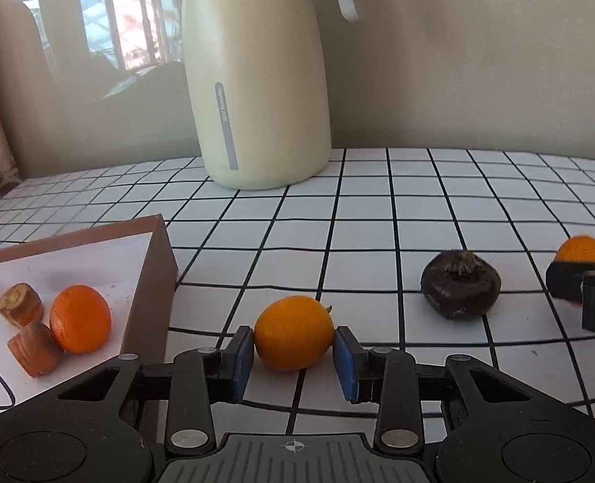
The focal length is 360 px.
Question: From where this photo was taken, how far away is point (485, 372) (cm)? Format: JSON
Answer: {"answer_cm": 8.1}

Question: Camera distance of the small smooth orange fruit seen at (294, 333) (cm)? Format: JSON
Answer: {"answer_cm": 14.1}

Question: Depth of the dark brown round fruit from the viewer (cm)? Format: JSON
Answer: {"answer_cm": 16.5}

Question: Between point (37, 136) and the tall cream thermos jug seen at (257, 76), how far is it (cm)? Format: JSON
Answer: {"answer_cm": 51.0}

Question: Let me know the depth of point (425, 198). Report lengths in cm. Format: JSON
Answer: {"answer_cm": 28.8}

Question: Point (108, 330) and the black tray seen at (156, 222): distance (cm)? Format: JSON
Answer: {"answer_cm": null}

